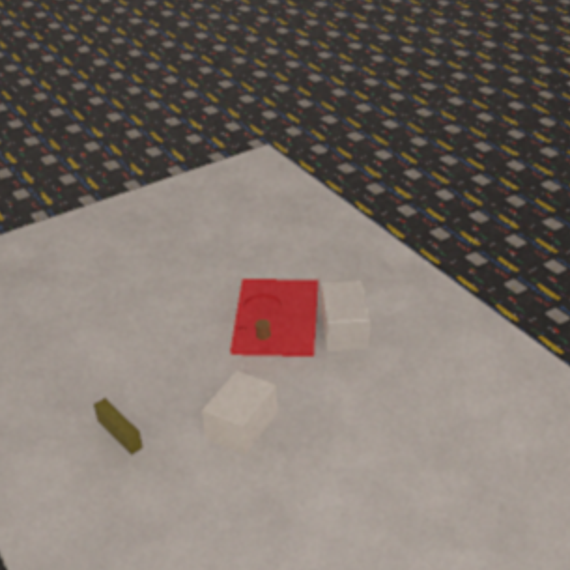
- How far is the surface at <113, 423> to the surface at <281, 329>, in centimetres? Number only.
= 22
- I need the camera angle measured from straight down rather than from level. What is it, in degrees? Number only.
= 52
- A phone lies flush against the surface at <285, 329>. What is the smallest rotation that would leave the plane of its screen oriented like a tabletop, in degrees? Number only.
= 0
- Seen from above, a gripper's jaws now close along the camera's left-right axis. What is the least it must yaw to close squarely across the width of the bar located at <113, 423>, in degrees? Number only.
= 40
